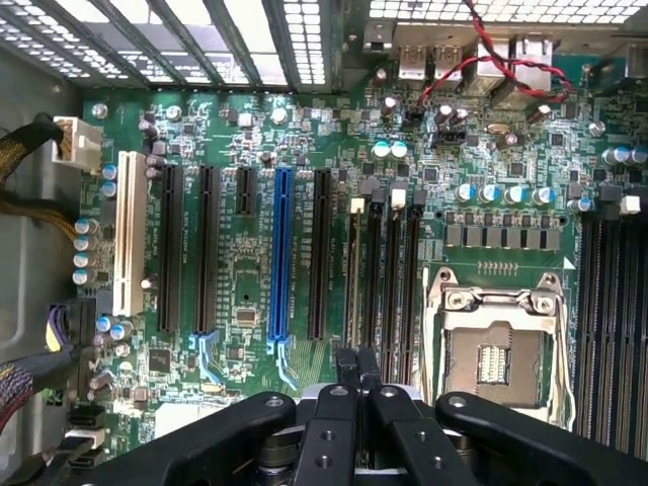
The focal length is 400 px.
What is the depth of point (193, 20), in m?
0.150
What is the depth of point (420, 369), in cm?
21.1
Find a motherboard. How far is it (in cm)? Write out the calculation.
Position in the image: (264, 232)
Endpoints: (76, 270), (579, 240)
Size in the image = √((579 − 76)² + (270 − 240)²) = 504 px
Physical size ≈ 26.8 cm
Depth = focal length × physical size / size in the image = 400 × 26.8 / 504 = 21.3 cm
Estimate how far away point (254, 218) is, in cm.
21.7
